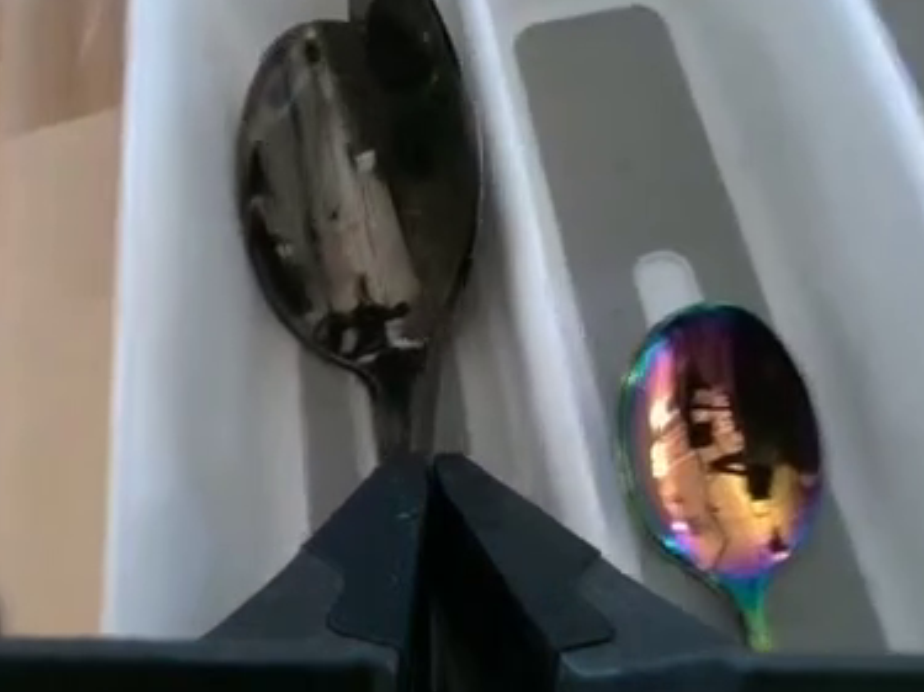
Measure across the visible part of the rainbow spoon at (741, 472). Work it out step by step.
True span ≈ 3.0 cm
Edge pixels: (630, 495), (820, 457)
Apparent span = √((820 − 630)² + (495 − 457)²) = 194 px
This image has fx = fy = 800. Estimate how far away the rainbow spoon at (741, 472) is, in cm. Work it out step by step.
Depth = focal length × true span ÷ apparent span = 800 × 3.0 ÷ 194 = 12.4 cm
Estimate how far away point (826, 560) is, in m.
0.13
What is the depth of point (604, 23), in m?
0.19
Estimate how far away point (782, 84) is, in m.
0.15
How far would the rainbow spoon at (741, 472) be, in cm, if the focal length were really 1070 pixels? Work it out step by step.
Depth = focal length × true span ÷ apparent span = 1070 × 3.0 ÷ 194 = 16.5 cm
